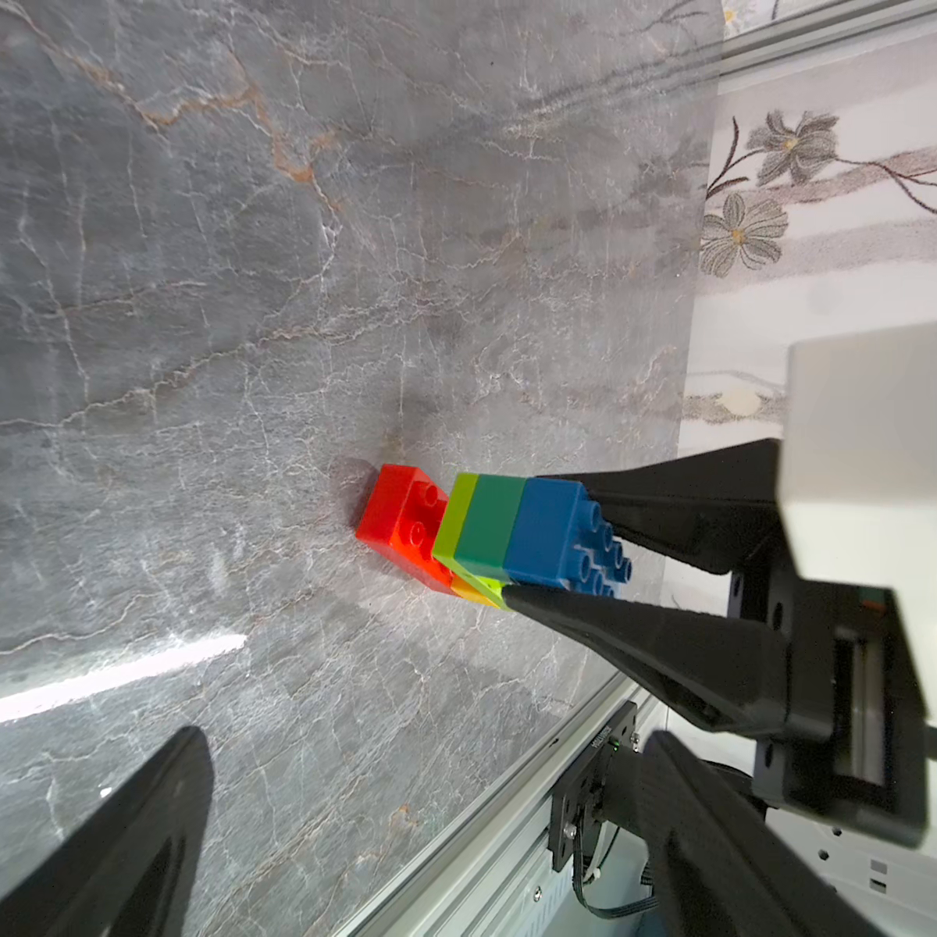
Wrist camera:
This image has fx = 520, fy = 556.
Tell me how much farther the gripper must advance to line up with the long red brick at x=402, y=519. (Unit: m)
It's 0.114 metres.
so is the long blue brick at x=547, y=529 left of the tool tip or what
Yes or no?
No
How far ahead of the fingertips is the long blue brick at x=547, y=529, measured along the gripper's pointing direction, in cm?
8.4 centimetres forward.
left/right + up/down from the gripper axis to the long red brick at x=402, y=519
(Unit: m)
Move 0.006 metres left and 0.024 metres down.
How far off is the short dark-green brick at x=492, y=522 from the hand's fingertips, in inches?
I'd put it at 4.0 inches.
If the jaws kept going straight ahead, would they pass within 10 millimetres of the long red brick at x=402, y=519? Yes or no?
No
